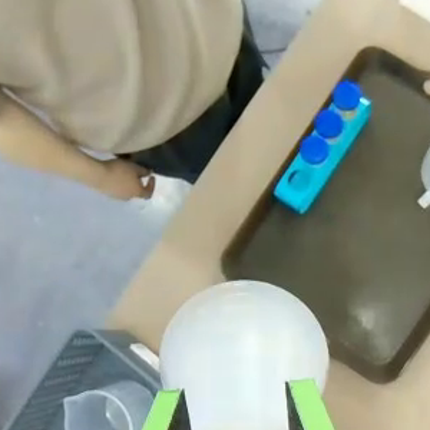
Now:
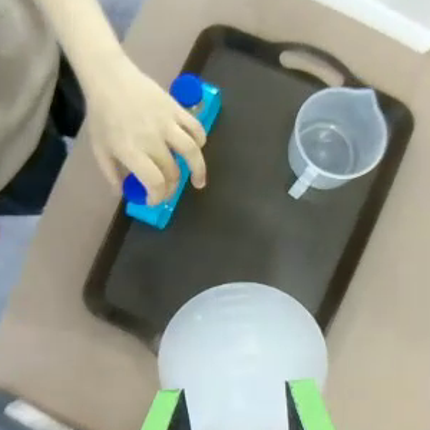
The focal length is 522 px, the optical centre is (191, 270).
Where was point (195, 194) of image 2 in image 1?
[336, 188]
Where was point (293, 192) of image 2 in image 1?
[421, 202]
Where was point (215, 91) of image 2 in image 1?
[367, 102]
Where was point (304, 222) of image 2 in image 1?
[425, 231]
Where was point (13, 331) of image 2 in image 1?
[148, 282]
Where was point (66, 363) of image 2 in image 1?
hidden
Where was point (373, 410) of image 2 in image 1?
out of view
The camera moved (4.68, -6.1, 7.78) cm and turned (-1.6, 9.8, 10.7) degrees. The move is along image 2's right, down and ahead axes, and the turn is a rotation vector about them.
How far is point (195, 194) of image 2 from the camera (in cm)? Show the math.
Same point in image 1: (336, 188)
Lens distortion: too large to triangulate
Depth ≈ 62.5 cm
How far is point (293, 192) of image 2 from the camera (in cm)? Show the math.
Same point in image 1: (421, 202)
Lens distortion: too large to triangulate
Depth ≈ 54.5 cm
